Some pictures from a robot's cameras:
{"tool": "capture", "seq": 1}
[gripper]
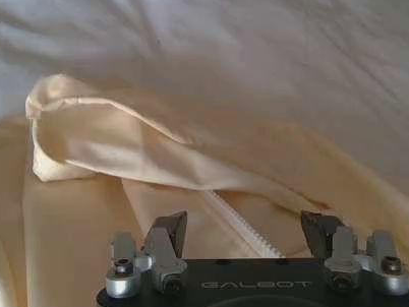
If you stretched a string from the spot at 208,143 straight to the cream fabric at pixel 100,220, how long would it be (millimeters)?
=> 98mm
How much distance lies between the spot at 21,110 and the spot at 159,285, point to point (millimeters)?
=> 248mm
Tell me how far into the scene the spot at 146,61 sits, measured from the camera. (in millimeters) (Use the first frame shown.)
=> 422mm
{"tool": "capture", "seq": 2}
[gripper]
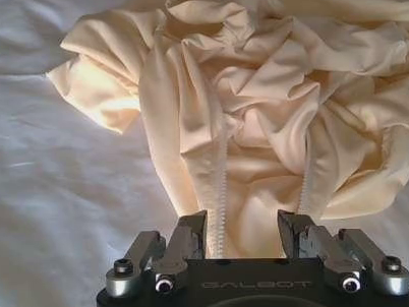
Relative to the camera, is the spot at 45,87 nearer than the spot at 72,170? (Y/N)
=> N
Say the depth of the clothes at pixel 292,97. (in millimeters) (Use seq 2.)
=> 365mm
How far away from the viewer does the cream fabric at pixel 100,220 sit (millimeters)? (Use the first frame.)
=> 238mm
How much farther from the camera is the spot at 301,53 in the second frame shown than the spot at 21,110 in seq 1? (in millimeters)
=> 71mm
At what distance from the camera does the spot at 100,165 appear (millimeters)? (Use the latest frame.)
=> 371mm
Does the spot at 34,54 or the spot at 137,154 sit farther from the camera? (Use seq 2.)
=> the spot at 34,54
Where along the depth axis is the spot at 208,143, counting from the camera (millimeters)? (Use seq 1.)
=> 295mm
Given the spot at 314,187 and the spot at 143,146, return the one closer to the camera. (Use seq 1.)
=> the spot at 143,146
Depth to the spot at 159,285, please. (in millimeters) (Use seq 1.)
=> 129mm
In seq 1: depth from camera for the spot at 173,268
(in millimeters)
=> 133mm
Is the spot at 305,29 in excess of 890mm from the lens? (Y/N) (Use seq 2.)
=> N
